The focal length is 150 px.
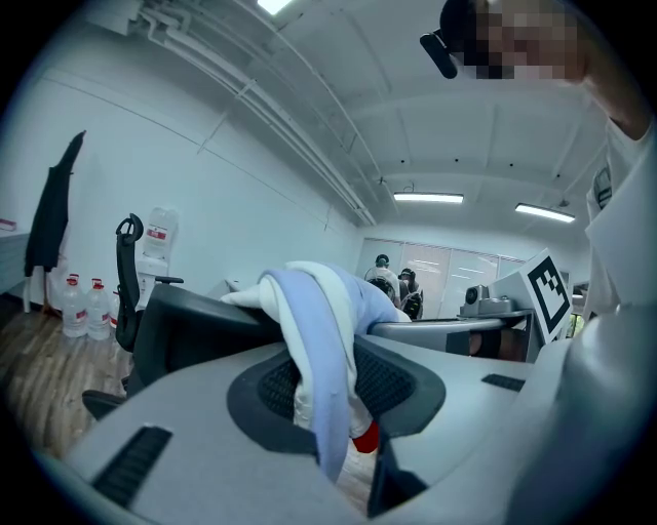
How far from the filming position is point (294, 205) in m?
2.343

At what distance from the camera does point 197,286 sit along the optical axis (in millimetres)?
1414

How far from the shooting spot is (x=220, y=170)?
4.502ft

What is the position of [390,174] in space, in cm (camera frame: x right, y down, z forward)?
(121.7, -171.5, 272.2)

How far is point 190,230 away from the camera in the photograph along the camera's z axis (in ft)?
4.157

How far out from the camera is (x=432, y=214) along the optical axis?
10.023 ft

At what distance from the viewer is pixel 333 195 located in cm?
309.0

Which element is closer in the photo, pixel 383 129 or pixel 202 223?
pixel 202 223

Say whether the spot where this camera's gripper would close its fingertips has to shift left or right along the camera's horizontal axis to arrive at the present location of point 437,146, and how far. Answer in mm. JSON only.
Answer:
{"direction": "right", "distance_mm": 1801}

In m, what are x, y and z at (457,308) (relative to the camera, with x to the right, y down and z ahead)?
(2.525, 0.931, 2.475)

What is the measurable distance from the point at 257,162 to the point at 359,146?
76.23 inches

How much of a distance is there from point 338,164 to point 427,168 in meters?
1.707

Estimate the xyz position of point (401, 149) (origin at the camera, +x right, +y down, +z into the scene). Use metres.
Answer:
(1.305, -2.016, 2.276)

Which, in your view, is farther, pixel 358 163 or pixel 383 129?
pixel 358 163

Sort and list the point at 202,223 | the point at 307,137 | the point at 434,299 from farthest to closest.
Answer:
the point at 434,299, the point at 307,137, the point at 202,223

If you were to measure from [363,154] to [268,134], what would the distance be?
1.860m

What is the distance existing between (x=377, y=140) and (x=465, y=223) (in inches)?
97.52

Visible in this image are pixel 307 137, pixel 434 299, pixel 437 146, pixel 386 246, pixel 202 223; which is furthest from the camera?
pixel 386 246

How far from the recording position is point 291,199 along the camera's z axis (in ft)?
7.434

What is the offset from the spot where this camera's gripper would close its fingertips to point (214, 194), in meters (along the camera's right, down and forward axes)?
(-1.268, -0.787, 1.281)

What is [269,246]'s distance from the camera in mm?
2117

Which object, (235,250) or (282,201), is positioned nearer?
(235,250)

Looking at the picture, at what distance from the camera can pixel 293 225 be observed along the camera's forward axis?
2.397 m

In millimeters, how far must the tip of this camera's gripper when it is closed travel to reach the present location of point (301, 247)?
2585

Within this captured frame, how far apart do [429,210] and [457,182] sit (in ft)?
2.947

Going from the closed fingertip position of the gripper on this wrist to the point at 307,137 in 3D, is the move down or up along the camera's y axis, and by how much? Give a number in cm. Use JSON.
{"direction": "up", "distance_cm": 156.0}

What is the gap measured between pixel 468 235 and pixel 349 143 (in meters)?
3.020
